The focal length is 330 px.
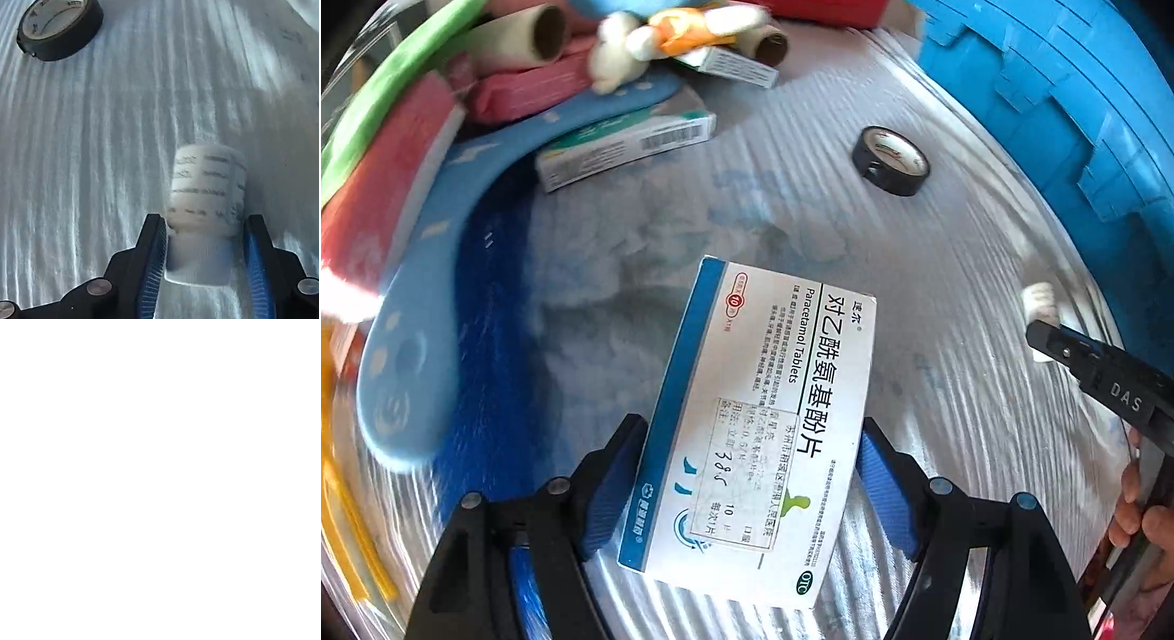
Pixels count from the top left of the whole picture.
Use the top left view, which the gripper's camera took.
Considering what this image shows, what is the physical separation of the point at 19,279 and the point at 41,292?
0.01 meters

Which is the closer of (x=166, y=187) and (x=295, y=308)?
(x=295, y=308)

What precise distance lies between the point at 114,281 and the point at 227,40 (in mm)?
133

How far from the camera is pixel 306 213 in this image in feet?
0.41

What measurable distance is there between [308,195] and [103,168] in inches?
3.72

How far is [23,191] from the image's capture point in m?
0.16

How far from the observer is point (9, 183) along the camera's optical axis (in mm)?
167

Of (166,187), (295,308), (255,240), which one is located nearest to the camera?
(295,308)

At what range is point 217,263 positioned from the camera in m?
0.12

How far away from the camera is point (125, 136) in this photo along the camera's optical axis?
15.9cm

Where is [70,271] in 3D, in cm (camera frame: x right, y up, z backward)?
(-4.3, -5.2, -14.3)

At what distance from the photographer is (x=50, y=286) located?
5.61 inches

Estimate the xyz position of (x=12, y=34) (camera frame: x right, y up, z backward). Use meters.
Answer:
(-0.111, 0.088, -0.213)

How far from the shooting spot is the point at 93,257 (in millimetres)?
143

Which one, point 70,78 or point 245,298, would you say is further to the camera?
point 70,78

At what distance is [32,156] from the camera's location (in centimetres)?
16.9

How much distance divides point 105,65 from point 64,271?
11.1 centimetres
